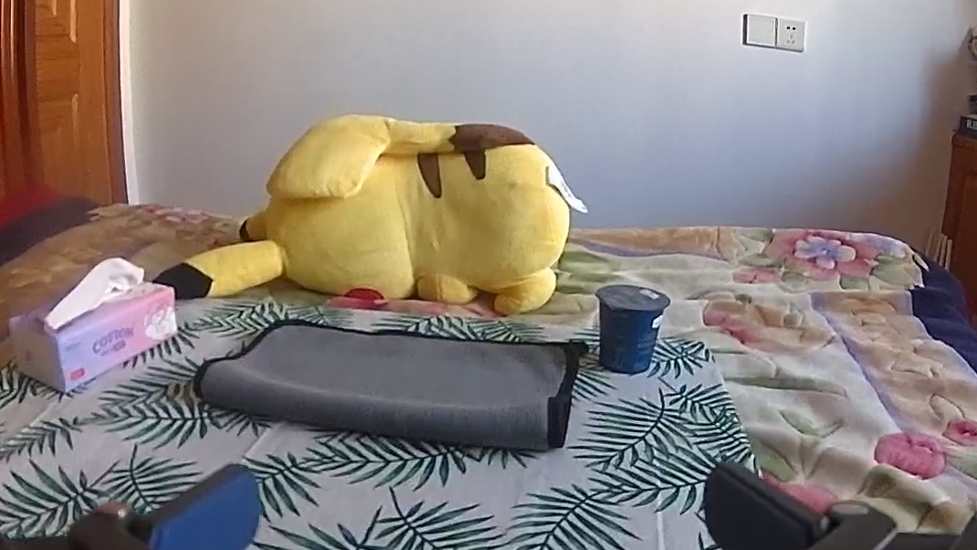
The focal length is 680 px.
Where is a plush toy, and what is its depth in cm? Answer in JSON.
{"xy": [434, 211], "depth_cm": 79.2}
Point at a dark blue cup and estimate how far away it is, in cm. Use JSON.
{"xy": [631, 310], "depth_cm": 57.4}
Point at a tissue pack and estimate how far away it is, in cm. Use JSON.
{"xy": [68, 355], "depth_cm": 49.8}
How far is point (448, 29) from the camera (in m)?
1.669
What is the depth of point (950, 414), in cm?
54.6
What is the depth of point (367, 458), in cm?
45.0
